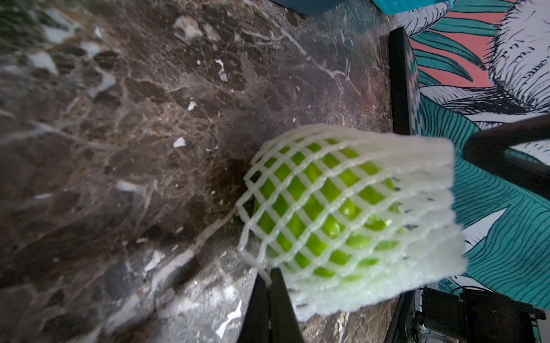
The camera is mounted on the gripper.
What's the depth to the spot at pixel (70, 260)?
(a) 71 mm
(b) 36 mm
a
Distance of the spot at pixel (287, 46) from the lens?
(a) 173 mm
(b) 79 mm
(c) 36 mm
a
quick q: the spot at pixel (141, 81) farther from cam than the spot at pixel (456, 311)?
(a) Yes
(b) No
b
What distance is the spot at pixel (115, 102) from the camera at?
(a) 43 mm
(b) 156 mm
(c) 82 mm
c
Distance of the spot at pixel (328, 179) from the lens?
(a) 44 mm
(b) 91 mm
b
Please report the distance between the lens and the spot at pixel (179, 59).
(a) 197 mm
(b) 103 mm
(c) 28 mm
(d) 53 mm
b
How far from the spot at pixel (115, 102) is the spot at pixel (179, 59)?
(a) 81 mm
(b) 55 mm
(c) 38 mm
c
